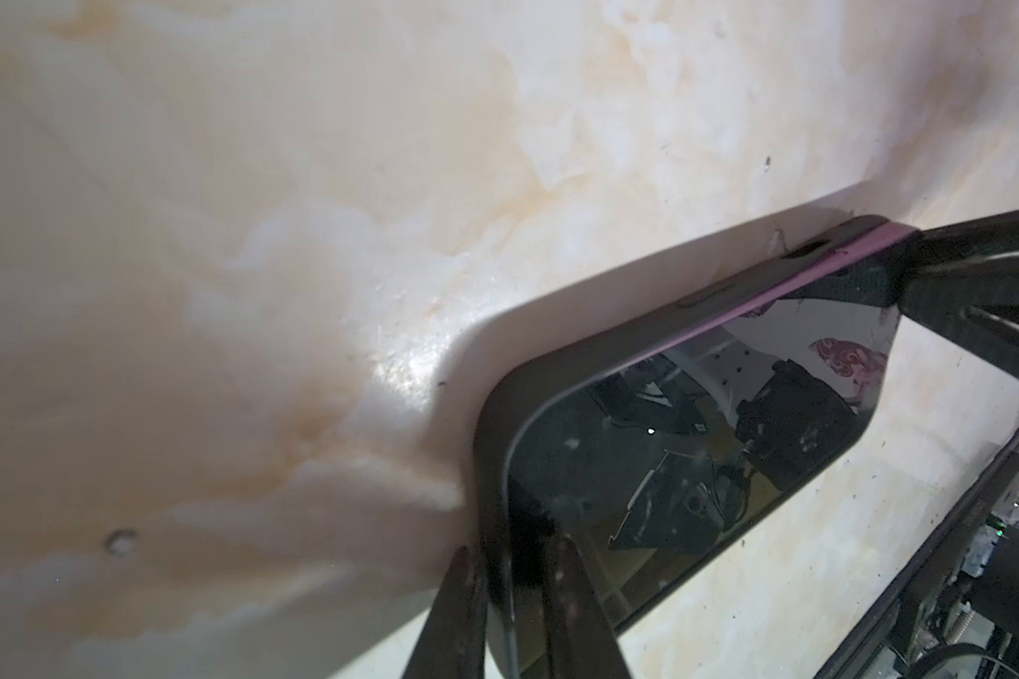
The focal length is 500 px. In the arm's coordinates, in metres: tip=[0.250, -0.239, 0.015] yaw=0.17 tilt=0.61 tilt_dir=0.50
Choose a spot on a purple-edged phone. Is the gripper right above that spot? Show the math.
Purple-edged phone: at (645, 438)
Spot straight below the gripper: (506, 579)
Offset right in the image ≈ 0.031 m
Offset up in the image ≈ 0.019 m
Image right, in the arm's axes = (cos(yaw), sin(yaw)) = (cos(0.17), sin(0.17)) = (0.986, 0.169)
Image up, in the arm's axes = (-sin(yaw), cos(yaw)) = (-0.169, 0.986)
Move = offset right × image right + offset up × image up = 0.031 × (0.986, 0.169) + 0.019 × (-0.169, 0.986) = (0.027, 0.024) m
Goal = tip + move = (0.250, -0.239) + (0.027, 0.024) = (0.277, -0.215) m
Length of the move = √(0.027² + 0.024²) = 0.036 m
Lined up (within 0.02 m)? 0.036 ≥ 0.02, so no
